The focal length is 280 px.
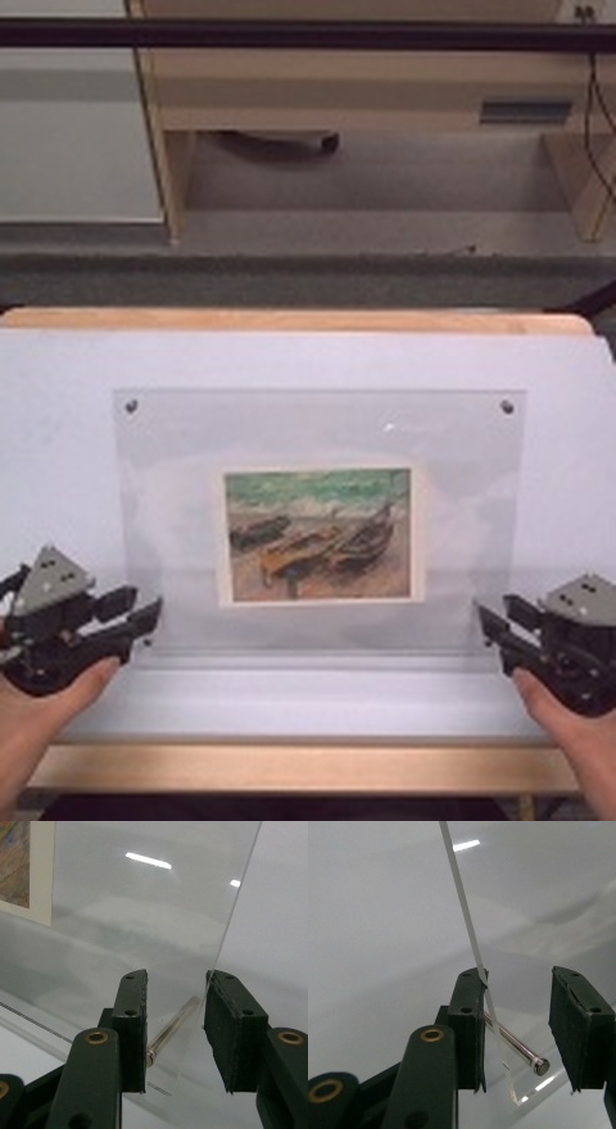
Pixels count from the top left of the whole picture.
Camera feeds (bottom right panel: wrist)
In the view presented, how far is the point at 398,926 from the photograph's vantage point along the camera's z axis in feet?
0.661

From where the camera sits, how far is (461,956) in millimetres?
190

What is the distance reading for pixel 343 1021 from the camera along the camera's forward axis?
0.526 feet

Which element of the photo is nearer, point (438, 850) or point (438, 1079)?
point (438, 1079)

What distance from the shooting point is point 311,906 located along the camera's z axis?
208 mm

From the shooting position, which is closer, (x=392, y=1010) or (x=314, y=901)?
(x=392, y=1010)

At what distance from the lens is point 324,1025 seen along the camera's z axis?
0.521 feet

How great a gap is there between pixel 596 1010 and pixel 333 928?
180 millimetres

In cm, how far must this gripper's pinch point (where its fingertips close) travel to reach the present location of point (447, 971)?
7.7

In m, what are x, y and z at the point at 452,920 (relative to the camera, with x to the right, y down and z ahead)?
(-0.007, -0.040, 0.208)

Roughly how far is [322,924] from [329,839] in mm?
101

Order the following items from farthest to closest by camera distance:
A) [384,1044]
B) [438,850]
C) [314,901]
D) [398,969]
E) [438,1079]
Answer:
[438,850]
[314,901]
[398,969]
[384,1044]
[438,1079]

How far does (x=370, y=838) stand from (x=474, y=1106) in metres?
0.241

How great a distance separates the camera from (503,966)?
190 millimetres

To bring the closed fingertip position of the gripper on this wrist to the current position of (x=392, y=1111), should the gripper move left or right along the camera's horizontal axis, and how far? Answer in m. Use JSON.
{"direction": "left", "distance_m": 0.033}

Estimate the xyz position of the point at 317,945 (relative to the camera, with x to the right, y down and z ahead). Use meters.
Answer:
(-0.093, -0.020, 0.189)

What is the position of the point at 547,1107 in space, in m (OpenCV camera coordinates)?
(0.044, 0.068, 0.138)

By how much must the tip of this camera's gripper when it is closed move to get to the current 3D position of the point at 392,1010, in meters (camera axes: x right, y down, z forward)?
(-0.061, 0.013, 0.054)

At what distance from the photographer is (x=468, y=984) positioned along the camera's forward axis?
0.306ft

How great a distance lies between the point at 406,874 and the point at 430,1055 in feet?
0.659

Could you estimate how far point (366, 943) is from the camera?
0.192m

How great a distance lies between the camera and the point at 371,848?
0.821ft

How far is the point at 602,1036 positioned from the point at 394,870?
0.704ft

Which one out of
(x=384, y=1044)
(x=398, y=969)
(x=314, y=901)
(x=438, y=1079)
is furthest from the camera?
(x=314, y=901)

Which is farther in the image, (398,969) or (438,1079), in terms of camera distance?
(398,969)

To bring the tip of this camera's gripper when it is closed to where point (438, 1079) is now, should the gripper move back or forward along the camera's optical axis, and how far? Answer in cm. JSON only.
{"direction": "back", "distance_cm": 5.5}

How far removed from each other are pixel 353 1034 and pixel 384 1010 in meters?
0.020
